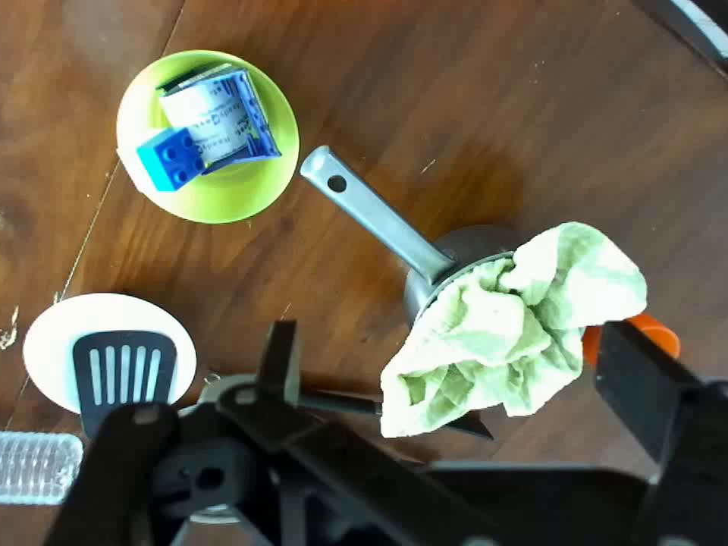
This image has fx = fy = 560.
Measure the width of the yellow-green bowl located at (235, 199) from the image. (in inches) 4.8 in
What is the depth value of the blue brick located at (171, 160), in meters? It's 0.358 m away.
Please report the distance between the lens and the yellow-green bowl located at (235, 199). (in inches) The depth is 16.1 in.
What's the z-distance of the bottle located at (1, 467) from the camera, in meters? Depth: 0.492 m.
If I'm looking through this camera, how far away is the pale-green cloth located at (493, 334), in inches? The camera is 16.1 in from the pale-green cloth located at (493, 334).
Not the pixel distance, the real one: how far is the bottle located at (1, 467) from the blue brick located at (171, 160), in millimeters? I get 338 mm.
